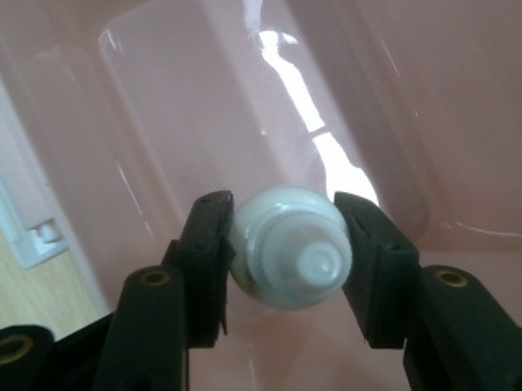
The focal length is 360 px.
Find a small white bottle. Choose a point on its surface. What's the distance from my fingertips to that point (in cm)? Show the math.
Where the fingertips would meet: pixel (275, 216), depth ≈ 11.2 cm
Small white bottle: pixel (289, 233), depth ≈ 7.7 cm
Ahead = object depth - fingertip depth = 7.7 - 11.2 = -3.5 cm
Right of the fingertips ≈ 0.0 cm
Down from the fingertips ≈ 0.2 cm
Distance = sqrt(ahead^2 + right^2 + down^2) = sqrt((-3.5)^2 + 0.0^2 + 0.2^2) = 3.5 cm
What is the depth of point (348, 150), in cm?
22.0
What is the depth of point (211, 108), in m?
0.218
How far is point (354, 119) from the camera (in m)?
0.220
